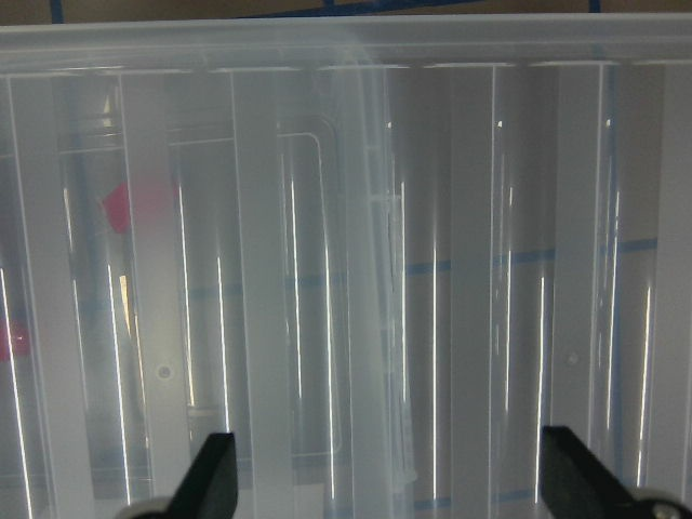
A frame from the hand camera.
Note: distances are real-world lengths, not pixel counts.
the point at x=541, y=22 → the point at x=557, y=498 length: 24.5 centimetres.
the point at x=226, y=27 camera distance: 28.1 centimetres.
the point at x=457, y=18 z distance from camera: 27.6 centimetres.
